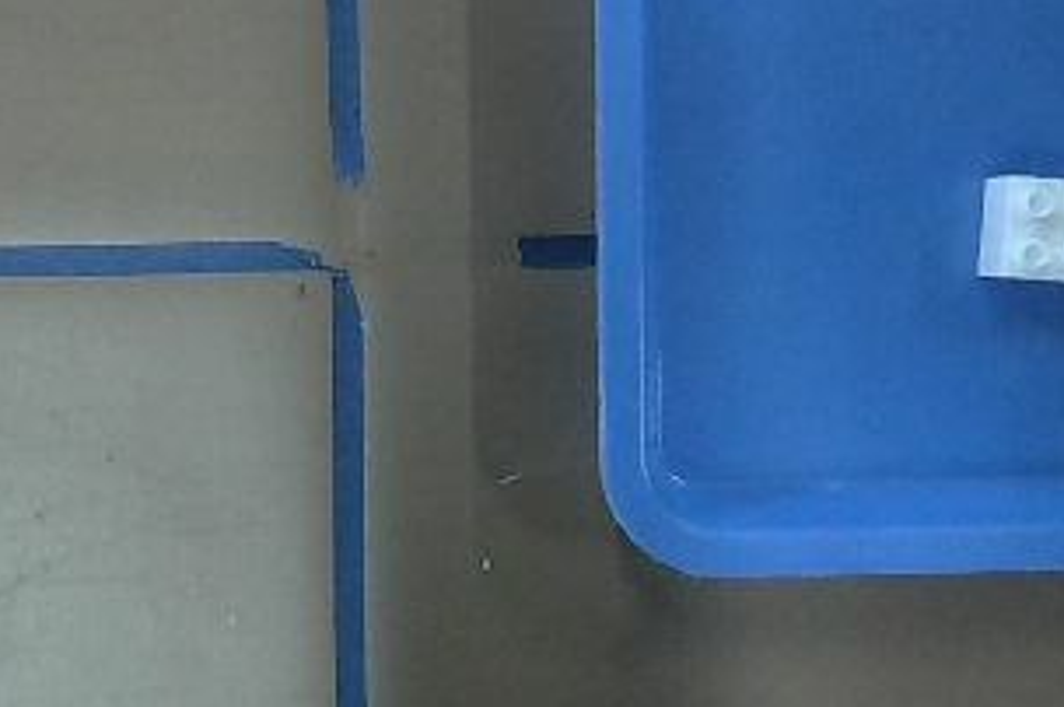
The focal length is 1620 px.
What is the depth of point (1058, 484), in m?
0.53
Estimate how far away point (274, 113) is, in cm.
52.1
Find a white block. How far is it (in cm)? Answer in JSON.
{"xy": [1041, 218], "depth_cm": 50.5}
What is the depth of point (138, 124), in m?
0.52
